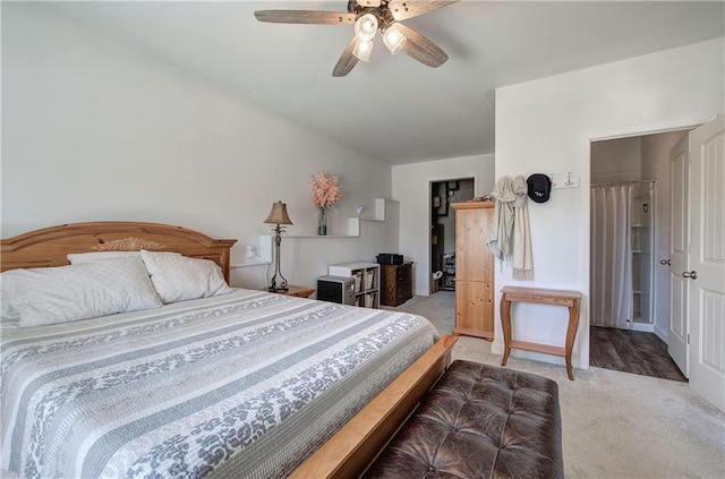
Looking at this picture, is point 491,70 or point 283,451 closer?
point 283,451

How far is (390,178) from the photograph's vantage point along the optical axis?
19.9 feet

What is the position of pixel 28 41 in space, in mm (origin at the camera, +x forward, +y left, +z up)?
(1871, 2075, 1233)

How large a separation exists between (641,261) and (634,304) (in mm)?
577

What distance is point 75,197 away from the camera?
2.05 meters

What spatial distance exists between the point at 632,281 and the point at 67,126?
19.4 ft

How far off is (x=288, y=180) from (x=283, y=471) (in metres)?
3.29

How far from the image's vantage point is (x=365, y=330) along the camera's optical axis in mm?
1450

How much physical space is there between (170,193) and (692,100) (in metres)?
4.25

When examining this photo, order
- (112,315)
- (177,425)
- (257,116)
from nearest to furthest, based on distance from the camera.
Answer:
(177,425) → (112,315) → (257,116)

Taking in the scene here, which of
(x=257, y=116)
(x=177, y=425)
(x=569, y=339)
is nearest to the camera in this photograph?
(x=177, y=425)

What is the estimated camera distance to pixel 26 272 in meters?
1.62

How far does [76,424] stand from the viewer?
2.45 ft

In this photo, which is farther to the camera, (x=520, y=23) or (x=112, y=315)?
(x=520, y=23)

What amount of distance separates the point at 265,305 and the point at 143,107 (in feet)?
6.20

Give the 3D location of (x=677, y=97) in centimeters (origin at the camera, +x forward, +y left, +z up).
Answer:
(237, -249, 112)

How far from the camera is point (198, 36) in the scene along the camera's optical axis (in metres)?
2.20

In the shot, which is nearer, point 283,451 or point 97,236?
point 283,451

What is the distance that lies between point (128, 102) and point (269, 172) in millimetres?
1380

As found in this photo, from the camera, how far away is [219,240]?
276cm

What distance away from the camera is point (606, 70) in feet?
8.49

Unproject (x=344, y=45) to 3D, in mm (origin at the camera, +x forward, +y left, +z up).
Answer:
(2289, 134, 1474)

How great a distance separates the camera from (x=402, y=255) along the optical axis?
5.78 m
